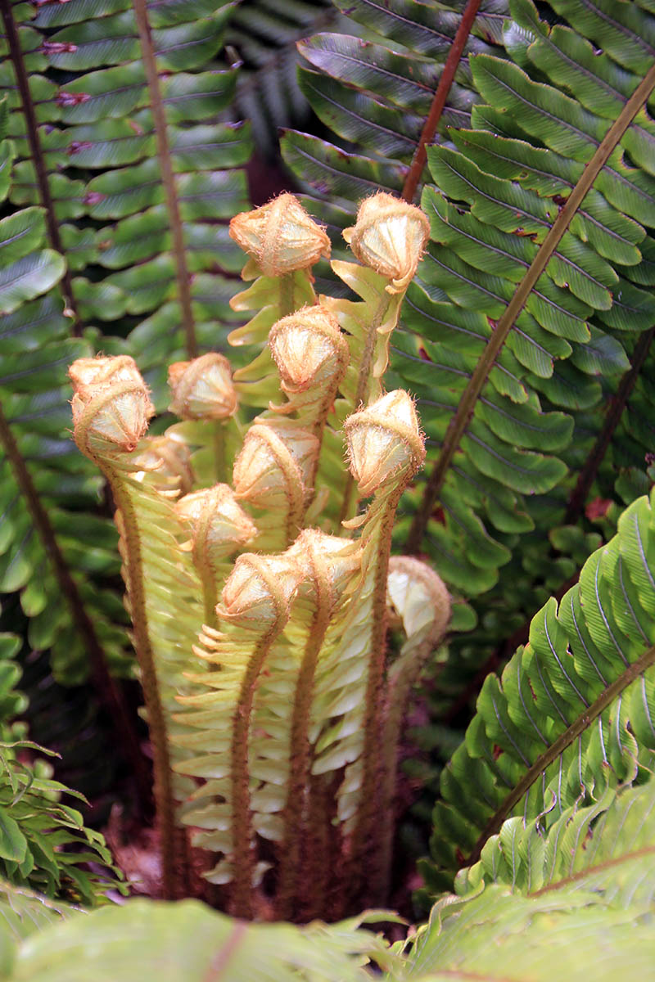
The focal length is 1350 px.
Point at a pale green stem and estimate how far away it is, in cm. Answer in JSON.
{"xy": [147, 682], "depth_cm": 62.6}
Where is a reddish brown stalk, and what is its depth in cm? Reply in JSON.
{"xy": [375, 711], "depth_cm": 62.6}
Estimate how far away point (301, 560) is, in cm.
54.3
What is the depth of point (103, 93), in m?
0.72
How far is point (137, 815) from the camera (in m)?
0.78
